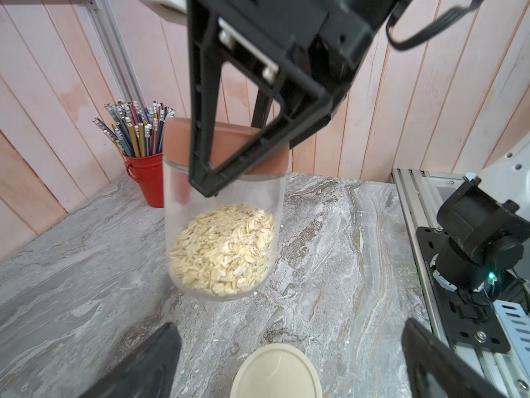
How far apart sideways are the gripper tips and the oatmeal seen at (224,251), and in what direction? left by 4.4 cm
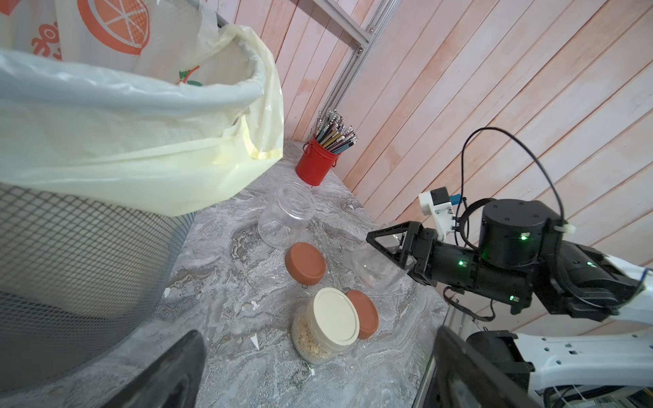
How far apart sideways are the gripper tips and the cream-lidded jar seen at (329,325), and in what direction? right by 1.1 cm
